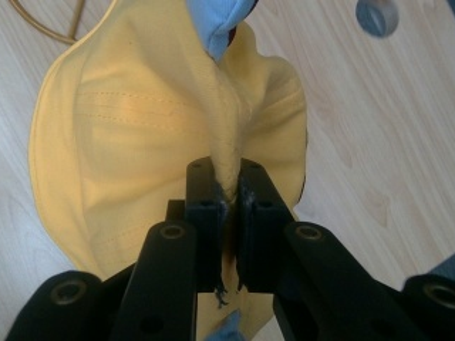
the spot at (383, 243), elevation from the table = 0.0 cm.
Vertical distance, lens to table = 26.9 cm.
